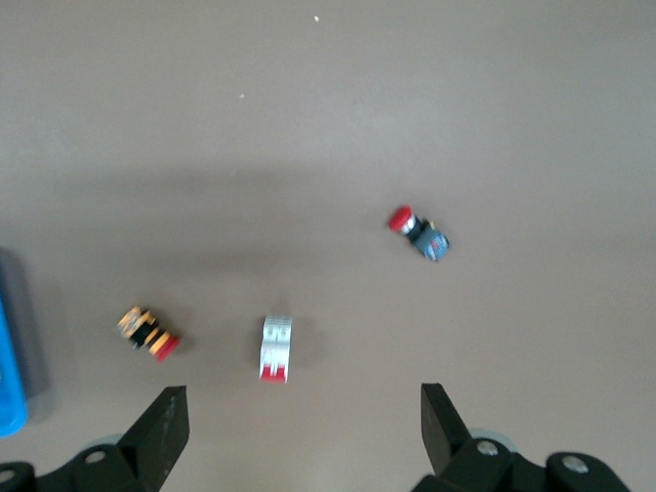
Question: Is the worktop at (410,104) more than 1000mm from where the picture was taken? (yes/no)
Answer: no

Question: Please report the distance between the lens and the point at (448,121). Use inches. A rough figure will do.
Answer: 20in

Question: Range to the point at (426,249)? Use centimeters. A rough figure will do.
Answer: 51cm

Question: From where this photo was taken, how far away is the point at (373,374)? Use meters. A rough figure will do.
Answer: 0.58m

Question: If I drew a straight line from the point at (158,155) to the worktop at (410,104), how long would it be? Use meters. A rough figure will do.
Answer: 0.32m

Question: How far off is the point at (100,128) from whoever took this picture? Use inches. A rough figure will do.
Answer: 19in

